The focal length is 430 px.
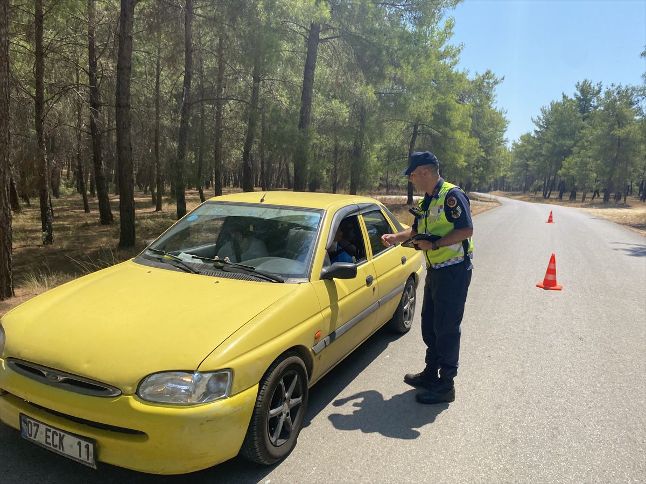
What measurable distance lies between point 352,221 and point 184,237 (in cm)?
163

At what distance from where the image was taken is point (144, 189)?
45719mm

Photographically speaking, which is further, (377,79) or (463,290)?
(377,79)

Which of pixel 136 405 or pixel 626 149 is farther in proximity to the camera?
pixel 626 149

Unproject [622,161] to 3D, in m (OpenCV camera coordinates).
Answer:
(33.04, -8.95, 47.62)

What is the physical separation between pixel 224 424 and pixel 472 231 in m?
2.33

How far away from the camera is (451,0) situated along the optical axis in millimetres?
14281

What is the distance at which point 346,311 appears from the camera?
3.60 metres

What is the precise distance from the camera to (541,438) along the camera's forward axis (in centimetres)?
319

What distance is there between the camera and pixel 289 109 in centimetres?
1462

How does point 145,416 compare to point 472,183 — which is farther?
point 472,183

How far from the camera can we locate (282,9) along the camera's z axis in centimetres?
1222

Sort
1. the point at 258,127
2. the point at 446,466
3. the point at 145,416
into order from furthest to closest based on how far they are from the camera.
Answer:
the point at 258,127 > the point at 446,466 > the point at 145,416

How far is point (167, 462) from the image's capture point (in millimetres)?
2236

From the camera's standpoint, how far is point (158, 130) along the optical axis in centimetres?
1781

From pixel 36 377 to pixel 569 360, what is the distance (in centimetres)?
483

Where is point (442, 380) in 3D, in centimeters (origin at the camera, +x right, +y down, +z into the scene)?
(104, 120, 373)

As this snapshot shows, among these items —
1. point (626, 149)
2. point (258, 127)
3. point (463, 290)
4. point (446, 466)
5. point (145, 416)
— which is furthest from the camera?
point (626, 149)

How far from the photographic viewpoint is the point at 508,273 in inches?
351

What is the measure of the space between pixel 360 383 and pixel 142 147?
20.6 meters

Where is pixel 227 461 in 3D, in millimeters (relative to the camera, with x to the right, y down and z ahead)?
(-619, 1429, 2807)

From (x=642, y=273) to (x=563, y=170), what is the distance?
56.4m

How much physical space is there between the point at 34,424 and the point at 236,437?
3.69 ft
